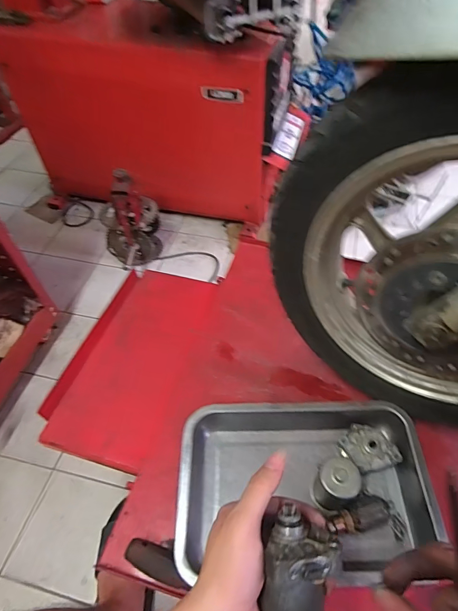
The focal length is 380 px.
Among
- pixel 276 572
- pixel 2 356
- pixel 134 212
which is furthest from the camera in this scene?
pixel 134 212

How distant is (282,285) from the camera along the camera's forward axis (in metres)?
0.52

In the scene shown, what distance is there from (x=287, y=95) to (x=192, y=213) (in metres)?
0.47

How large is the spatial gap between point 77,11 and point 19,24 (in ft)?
0.52

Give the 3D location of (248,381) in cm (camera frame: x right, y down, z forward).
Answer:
(3.3, 12.2, 61.1)

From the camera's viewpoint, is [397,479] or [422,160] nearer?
[422,160]

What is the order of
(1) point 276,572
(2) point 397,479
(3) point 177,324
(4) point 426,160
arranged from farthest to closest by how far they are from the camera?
(3) point 177,324, (2) point 397,479, (4) point 426,160, (1) point 276,572

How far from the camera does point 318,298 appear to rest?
1.643 feet

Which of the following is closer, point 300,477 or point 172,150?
point 300,477

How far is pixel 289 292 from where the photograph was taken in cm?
51.7

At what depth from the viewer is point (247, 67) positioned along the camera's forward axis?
3.024ft

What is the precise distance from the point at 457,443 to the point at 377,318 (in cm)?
24.9

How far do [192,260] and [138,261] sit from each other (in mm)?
168

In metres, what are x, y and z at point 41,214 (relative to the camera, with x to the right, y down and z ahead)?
(-0.653, -0.316, 1.391)

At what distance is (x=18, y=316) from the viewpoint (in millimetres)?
950

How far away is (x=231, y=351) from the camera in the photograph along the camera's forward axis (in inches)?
25.51

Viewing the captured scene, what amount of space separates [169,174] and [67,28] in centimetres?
46.9

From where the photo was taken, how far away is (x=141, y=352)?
25.66 inches

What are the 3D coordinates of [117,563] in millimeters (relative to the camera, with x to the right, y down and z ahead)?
(-134, 314, 464)

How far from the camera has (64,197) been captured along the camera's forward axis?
1.43m

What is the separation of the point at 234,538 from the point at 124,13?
4.421 ft

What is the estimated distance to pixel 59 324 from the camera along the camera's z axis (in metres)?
1.07

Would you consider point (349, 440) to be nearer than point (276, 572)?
No
